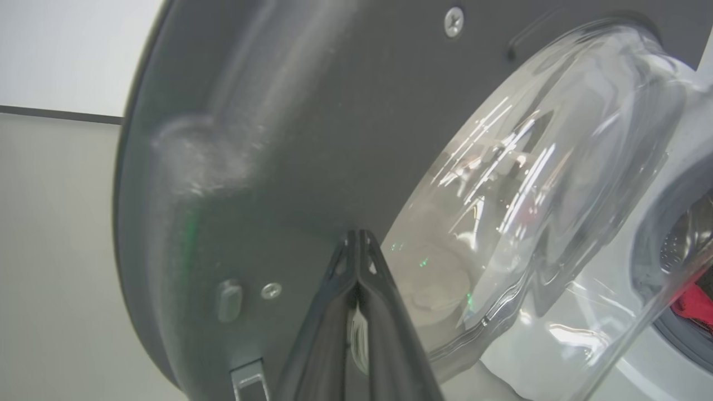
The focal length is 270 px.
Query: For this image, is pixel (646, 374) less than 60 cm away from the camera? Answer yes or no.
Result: yes
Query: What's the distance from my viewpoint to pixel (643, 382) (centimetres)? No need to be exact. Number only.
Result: 33
